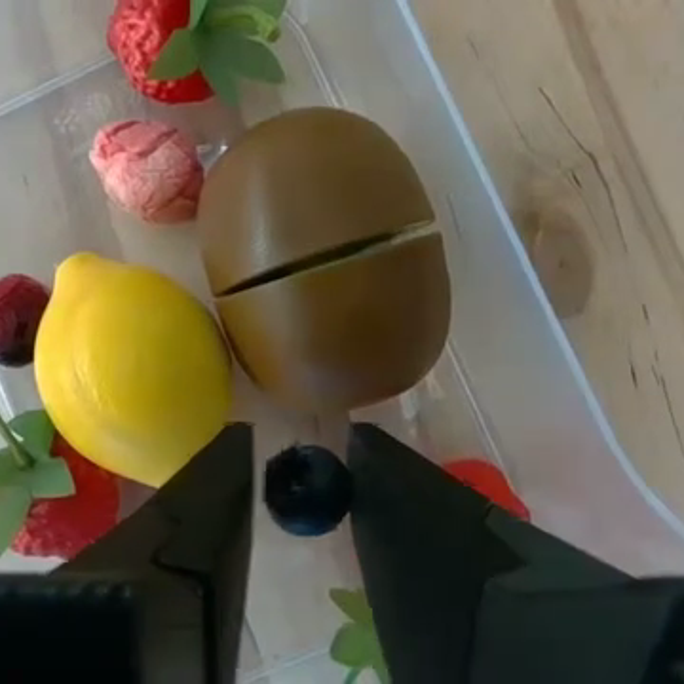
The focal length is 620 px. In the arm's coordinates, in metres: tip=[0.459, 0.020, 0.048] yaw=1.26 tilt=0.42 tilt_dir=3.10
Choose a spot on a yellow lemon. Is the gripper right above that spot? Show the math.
Yellow lemon: at (133, 371)
Where the gripper would land: (312, 455)
Offset right in the image ≈ -0.037 m
Offset up in the image ≈ 0.015 m
Image right, in the arm's axes = (cos(yaw), sin(yaw)) = (cos(1.26), sin(1.26)) = (0.306, 0.952)
Image up, in the arm's axes = (-sin(yaw), cos(yaw)) = (-0.952, 0.306)
Move = offset right × image right + offset up × image up = -0.037 × (0.306, 0.952) + 0.015 × (-0.952, 0.306) = (-0.026, -0.031) m
Target = tip + move = (0.459, 0.020) + (-0.026, -0.031) = (0.433, -0.011) m
Distance to move = √((-0.026)² + (-0.031)²) = 0.040 m
Lined up (within 0.02 m)? 0.040 ≥ 0.02, so no
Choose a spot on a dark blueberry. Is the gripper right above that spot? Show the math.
Dark blueberry: at (308, 493)
Where the gripper would land: (312, 455)
Offset right in the image ≈ 0.000 m
Offset up in the image ≈ -0.004 m
Image right, in the arm's axes = (cos(yaw), sin(yaw)) = (cos(1.26), sin(1.26)) = (0.306, 0.952)
Image up, in the arm's axes = (-sin(yaw), cos(yaw)) = (-0.952, 0.306)
Move = offset right × image right + offset up × image up = 0.000 × (0.306, 0.952) + (-0.004) × (-0.952, 0.306) = (0.004, -0.001) m
Target = tip + move = (0.459, 0.020) + (0.004, -0.001) = (0.463, 0.019) m
Distance to move = √(0.004² + (-0.001)²) = 0.004 m
Lined up (within 0.02 m)? 0.004 < 0.02, so yes
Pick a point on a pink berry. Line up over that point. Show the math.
Pink berry: at (147, 168)
Where the gripper would land: (312, 455)
Offset right in the image ≈ -0.038 m
Offset up in the image ≈ 0.063 m
Image right, in the arm's axes = (cos(yaw), sin(yaw)) = (cos(1.26), sin(1.26)) = (0.306, 0.952)
Image up, in the arm's axes = (-sin(yaw), cos(yaw)) = (-0.952, 0.306)
Move = offset right × image right + offset up × image up = -0.038 × (0.306, 0.952) + 0.063 × (-0.952, 0.306) = (-0.072, -0.017) m
Target = tip + move = (0.459, 0.020) + (-0.072, -0.017) = (0.387, 0.003) m
Distance to move = √((-0.072)² + (-0.017)²) = 0.074 m
Lined up before moving (within 0.02 m)? 0.074 ≥ 0.02, so no
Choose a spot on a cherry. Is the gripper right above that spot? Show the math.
Cherry: at (8, 316)
Where the gripper would land: (312, 455)
Offset right in the image ≈ -0.076 m
Offset up in the image ≈ 0.029 m
Image right, in the arm's axes = (cos(yaw), sin(yaw)) = (cos(1.26), sin(1.26)) = (0.306, 0.952)
Image up, in the arm's axes = (-sin(yaw), cos(yaw)) = (-0.952, 0.306)
Move = offset right × image right + offset up × image up = -0.076 × (0.306, 0.952) + 0.029 × (-0.952, 0.306) = (-0.051, -0.063) m
Target = tip + move = (0.459, 0.020) + (-0.051, -0.063) = (0.408, -0.043) m
Distance to move = √((-0.051)² + (-0.063)²) = 0.081 m
Lined up (within 0.02 m)? 0.081 ≥ 0.02, so no
